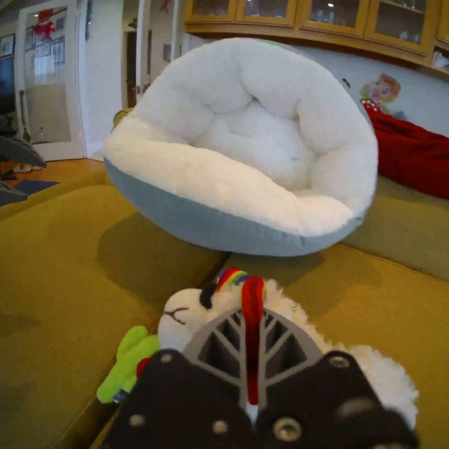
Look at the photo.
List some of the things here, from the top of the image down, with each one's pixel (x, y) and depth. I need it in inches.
1. wooden cabinet: [195, 11], 58.1 in
2. wooden cabinet: [275, 12], 53.4 in
3. wooden cabinet: [345, 17], 49.6 in
4. picture frame: [57, 44], 82.0 in
5. white and gray pet bed: [247, 146], 22.2 in
6. green cactus plush toy: [134, 350], 11.6 in

